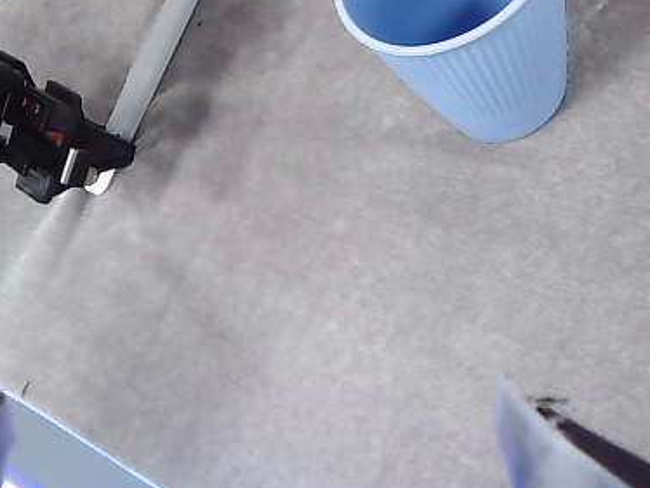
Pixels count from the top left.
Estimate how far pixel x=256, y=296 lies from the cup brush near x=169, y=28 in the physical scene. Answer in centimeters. approximately 18.2 centimeters
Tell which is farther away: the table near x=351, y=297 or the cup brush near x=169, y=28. the cup brush
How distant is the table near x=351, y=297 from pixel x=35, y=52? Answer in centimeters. approximately 30.5 centimeters
